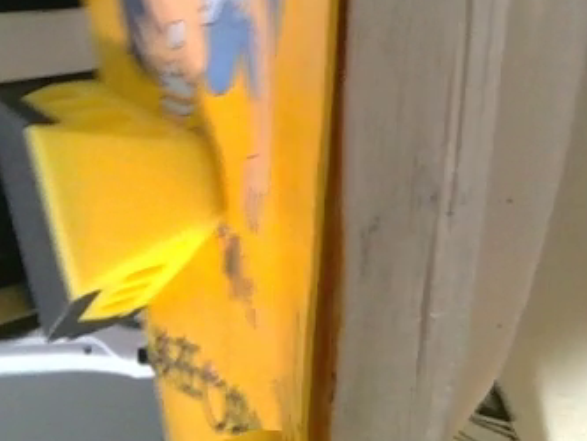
how much further is pixel (138, 364) than pixel (122, 50) from the cam
Measure in m.
Answer: 0.336 metres
Pixel (85, 260) — depth? Measure in m.
Answer: 0.129 metres
So how far away from us is pixel (83, 217) in this picture? Measure in m.
Answer: 0.128 metres
how far is it pixel (138, 364) to pixel (258, 239)
Measure in m.
Answer: 0.416 metres
What is the depth value of pixel (469, 43)? Measure in m.
Answer: 0.063 metres
